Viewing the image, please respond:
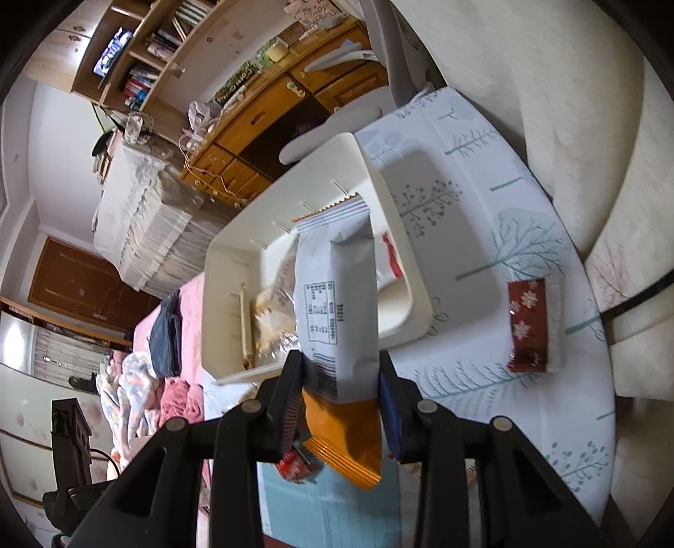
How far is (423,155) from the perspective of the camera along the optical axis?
0.304 meters

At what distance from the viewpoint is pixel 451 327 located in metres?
0.233

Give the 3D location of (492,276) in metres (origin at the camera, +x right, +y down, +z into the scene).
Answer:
(0.151, -0.014, 0.219)

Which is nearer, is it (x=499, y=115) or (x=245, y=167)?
(x=499, y=115)

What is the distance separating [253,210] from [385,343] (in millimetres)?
278

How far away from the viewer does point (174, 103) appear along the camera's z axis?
108.8 centimetres

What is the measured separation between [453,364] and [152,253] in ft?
6.699

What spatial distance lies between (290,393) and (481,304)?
205 mm

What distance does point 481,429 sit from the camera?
6.6cm

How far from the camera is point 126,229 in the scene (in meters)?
1.427

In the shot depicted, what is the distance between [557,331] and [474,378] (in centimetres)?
8.9

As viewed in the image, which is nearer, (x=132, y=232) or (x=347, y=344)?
(x=347, y=344)

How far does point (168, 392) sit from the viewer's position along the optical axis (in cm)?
79.1

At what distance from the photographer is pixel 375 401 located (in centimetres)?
10.1

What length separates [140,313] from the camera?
2.738 metres

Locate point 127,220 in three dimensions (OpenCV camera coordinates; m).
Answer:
(-1.530, -0.509, 1.356)

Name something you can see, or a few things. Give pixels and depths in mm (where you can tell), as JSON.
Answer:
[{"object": "small screen", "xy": [110, 52]}, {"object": "white-orange packet", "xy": [337, 312], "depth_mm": 99}, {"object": "brown door", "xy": [80, 283]}]

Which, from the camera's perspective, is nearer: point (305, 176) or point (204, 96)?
point (305, 176)
